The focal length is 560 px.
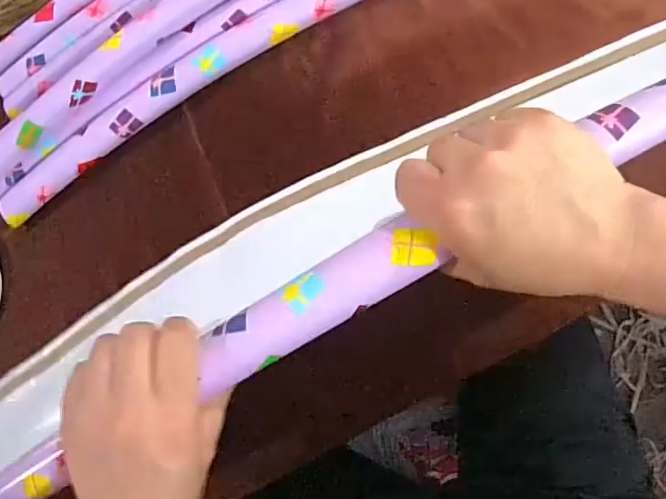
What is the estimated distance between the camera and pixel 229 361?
0.261 metres

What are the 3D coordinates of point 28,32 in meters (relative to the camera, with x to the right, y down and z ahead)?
(-0.295, -0.198, 0.437)

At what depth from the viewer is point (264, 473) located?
1.243ft

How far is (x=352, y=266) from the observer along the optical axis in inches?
10.19

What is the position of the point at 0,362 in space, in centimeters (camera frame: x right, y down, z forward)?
(-29.1, 8.7, 41.1)

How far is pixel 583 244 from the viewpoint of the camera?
0.219 meters

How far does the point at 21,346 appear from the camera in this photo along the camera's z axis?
0.409m

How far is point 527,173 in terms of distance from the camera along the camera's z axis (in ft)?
0.728

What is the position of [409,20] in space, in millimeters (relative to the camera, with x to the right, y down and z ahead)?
(51, -175, 399)

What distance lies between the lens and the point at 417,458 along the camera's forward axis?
57.5 centimetres

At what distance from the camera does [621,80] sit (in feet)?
1.068

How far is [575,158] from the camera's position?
0.753 feet
